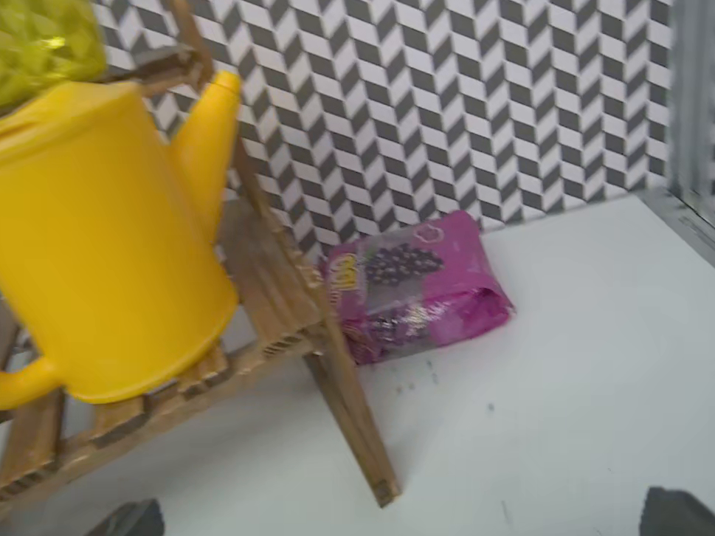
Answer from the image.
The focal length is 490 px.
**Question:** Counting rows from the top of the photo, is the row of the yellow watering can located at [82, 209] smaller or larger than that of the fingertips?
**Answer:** The row number is smaller for the yellow watering can located at [82, 209].

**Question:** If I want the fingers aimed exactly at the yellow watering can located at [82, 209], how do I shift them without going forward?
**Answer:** You'd go 4.6 inches left and 0.2 inches up.

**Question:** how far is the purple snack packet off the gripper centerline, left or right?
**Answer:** 1.6 inches right, roughly.

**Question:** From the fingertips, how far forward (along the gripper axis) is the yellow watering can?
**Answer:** The yellow watering can: 4.6 inches.

